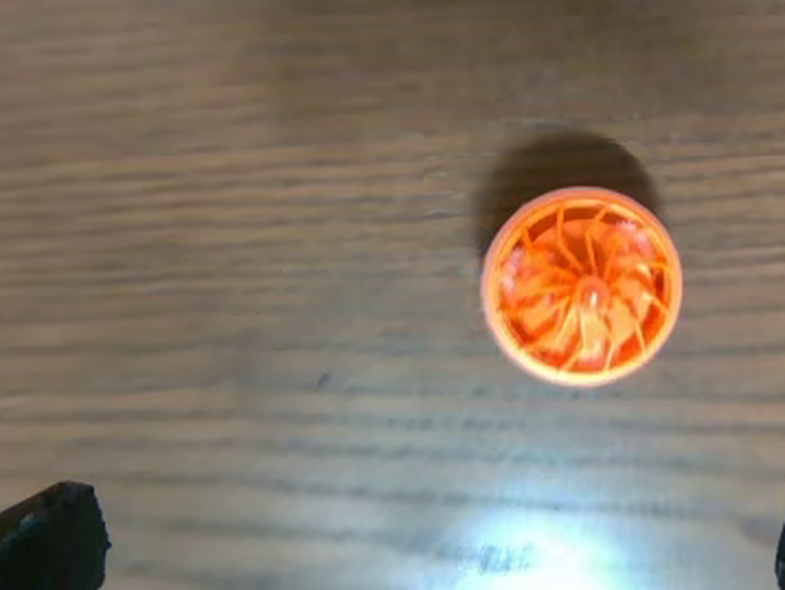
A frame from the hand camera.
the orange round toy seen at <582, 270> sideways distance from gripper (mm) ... right by 41
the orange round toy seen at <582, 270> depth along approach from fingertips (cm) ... 10
